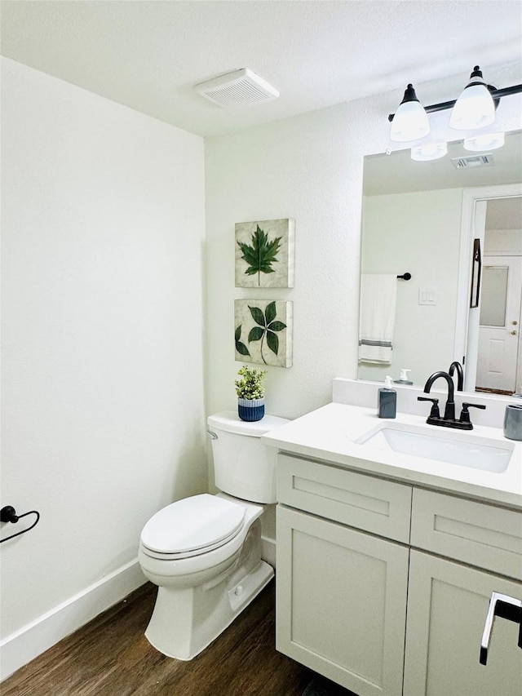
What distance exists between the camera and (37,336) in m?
1.74

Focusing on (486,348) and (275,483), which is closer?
(486,348)

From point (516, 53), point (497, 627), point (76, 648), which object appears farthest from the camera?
point (76, 648)

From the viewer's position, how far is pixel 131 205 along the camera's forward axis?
6.75ft

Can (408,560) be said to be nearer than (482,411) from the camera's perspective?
Yes

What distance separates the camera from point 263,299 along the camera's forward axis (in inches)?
90.4

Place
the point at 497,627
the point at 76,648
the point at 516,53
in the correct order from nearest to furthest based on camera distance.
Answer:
1. the point at 497,627
2. the point at 516,53
3. the point at 76,648

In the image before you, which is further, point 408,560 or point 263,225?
point 263,225

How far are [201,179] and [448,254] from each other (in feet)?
4.31

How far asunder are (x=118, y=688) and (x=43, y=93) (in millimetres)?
2164

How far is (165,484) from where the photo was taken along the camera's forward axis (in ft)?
7.71

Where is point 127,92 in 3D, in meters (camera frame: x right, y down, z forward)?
(-0.53, -1.01, 1.84)

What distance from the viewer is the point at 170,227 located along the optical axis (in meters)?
2.25

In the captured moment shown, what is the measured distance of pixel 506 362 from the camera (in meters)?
1.71

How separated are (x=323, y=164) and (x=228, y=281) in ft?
2.41

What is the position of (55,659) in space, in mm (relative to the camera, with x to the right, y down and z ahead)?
(-792, 1202, 1795)

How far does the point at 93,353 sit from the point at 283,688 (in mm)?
1453

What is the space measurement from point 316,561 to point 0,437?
3.90 ft

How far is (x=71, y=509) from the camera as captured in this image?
1915 millimetres

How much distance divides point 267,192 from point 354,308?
711 mm

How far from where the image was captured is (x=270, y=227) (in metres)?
2.18

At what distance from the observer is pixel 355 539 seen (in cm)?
146

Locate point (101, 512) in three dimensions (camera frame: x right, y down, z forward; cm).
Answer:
(-70, 72, 204)
